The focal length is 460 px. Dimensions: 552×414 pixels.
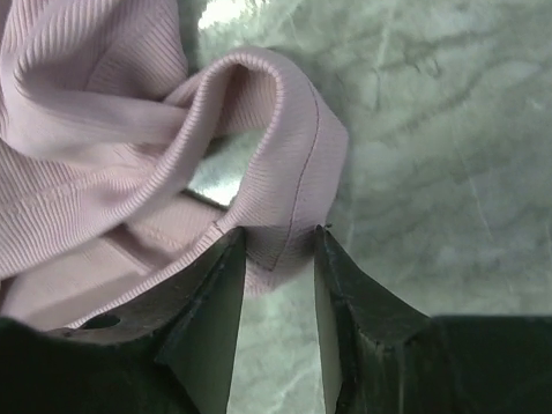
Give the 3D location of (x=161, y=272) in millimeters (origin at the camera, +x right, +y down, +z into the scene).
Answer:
(-44, 25, 176)

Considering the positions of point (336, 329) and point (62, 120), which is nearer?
point (336, 329)

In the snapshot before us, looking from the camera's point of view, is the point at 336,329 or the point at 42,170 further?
the point at 42,170

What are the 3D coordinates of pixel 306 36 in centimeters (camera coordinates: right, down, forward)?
(1.0, -5.4, 14.2)

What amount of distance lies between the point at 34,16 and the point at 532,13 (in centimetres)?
14.6

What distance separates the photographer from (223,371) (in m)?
0.12

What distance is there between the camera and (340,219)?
0.16m

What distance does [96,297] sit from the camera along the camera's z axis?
0.650 feet

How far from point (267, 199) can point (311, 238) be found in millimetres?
22

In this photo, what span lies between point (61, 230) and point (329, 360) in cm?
11.4

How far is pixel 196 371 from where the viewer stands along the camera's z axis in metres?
0.09

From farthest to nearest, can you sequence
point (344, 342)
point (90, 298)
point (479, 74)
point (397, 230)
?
1. point (90, 298)
2. point (397, 230)
3. point (479, 74)
4. point (344, 342)

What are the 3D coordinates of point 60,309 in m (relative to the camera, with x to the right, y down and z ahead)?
(-0.094, 0.045, 0.204)

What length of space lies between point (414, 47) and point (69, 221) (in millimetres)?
133

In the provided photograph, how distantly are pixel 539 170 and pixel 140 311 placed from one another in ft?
0.42

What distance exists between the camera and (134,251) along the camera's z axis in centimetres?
17.8

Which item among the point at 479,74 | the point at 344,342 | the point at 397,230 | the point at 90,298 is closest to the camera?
the point at 344,342

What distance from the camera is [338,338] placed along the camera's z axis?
8.0cm

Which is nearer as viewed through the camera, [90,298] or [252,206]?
[252,206]

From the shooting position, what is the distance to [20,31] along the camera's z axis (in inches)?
5.22

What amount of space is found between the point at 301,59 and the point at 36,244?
0.12 m

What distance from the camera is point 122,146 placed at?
0.15 metres

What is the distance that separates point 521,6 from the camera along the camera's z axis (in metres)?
0.13
